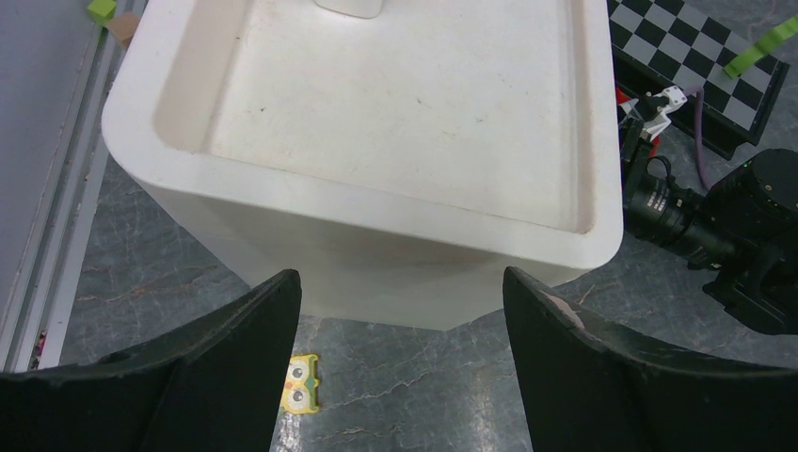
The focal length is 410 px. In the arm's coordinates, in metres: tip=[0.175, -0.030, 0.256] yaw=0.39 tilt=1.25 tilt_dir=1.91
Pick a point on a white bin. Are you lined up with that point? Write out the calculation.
White bin: at (377, 153)
Where the gripper would land if it went straight down: (368, 341)
Offset right in the image: about -0.008 m (as if seen from straight overhead; perspective puts the point's pixel right of the landing spot)
Offset up in the image: about 0.057 m
Image right, in the arm's axes = (cos(yaw), sin(yaw)) = (cos(0.39), sin(0.39)) = (0.925, 0.380)
Image up, in the arm's axes = (-sin(yaw), cos(yaw)) = (-0.380, 0.925)
Move = offset right * image right + offset up * image up = -0.008 * (0.925, 0.380) + 0.057 * (-0.380, 0.925) = (-0.029, 0.050) m
New position = tip + move = (0.175, -0.030) + (-0.029, 0.050) = (0.146, 0.020) m
Length of the move = sqrt((-0.029)^2 + 0.050^2) = 0.058 m
Lined up (within 0.02 m)? 0.058 >= 0.02, so no
